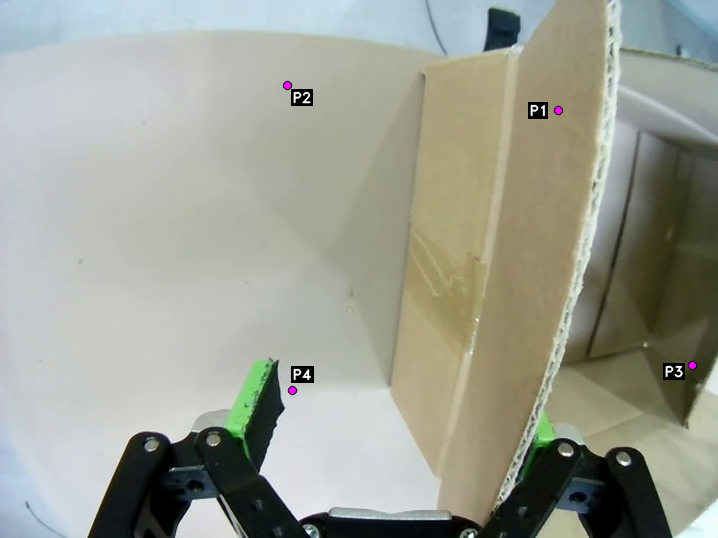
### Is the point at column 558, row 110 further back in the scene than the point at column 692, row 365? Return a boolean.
false

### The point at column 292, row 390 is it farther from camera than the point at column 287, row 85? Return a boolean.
true

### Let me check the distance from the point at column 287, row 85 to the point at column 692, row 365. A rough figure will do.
Estimated: 19 in.

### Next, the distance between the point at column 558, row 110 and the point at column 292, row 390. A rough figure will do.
Roughly 11 in.

